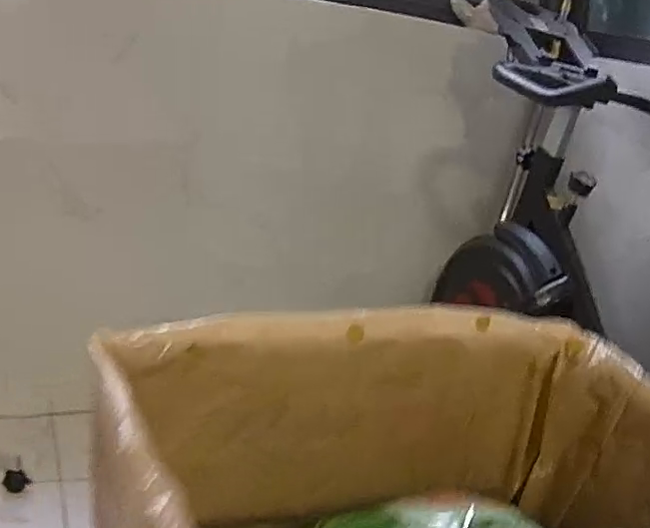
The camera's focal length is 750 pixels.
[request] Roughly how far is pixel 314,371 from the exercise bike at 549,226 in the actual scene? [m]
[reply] ~1.151 meters
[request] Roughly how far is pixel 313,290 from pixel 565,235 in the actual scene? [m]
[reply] ~0.637 meters
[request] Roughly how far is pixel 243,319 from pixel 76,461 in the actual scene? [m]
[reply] ~1.227 meters
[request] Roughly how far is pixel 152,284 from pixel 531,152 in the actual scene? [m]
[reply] ~0.867 meters
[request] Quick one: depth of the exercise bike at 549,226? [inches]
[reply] ~56.6 inches
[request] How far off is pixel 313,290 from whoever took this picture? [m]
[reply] ~1.775 meters
